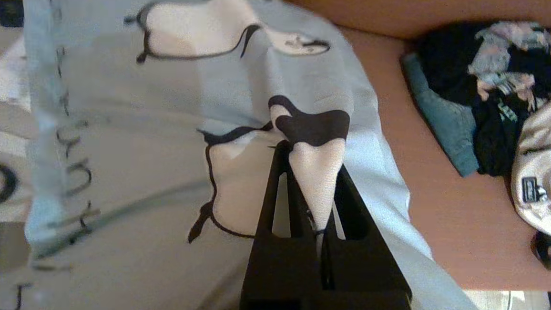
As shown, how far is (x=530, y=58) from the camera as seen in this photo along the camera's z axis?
0.554m

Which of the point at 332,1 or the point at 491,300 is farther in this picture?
the point at 491,300

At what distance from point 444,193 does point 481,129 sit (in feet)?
0.467

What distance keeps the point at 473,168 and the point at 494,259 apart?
0.613ft

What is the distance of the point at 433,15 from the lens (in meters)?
0.538

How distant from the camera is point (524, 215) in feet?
1.970

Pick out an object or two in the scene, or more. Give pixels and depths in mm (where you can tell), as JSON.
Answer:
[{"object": "pale bag", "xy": [550, 177], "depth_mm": 550}, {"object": "grey-blue penguin pillow", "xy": [169, 110]}]

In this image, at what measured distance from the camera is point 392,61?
2.042ft

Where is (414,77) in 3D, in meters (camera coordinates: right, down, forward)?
(0.278, -0.157, 0.603)

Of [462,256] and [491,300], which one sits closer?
[462,256]

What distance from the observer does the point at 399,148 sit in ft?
1.934

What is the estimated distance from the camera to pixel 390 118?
23.52 inches

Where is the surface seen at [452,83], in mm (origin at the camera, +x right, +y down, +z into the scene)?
(336, -136, 569)

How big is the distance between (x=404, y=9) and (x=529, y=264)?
0.572 meters

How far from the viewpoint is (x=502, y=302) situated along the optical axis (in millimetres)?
1047

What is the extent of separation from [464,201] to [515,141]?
152 mm

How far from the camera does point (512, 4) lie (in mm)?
492
